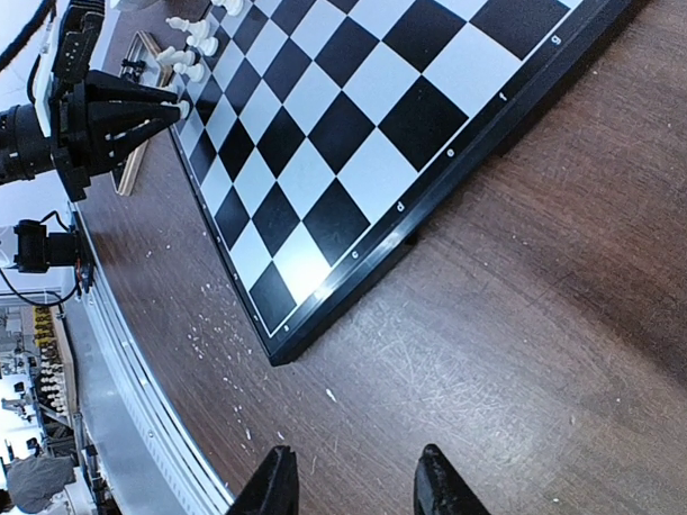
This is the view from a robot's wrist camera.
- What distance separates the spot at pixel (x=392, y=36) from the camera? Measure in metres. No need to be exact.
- About 0.16 m
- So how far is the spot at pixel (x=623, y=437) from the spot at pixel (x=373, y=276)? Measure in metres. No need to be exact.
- About 0.13 m
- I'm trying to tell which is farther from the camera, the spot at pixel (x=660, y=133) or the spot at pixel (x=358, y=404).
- The spot at pixel (x=358, y=404)
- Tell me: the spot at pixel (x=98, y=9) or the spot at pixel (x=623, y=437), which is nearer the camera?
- The spot at pixel (x=623, y=437)
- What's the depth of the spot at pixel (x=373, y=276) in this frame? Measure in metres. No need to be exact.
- About 0.18 m
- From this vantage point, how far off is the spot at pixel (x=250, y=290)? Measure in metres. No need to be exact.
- About 0.23 m
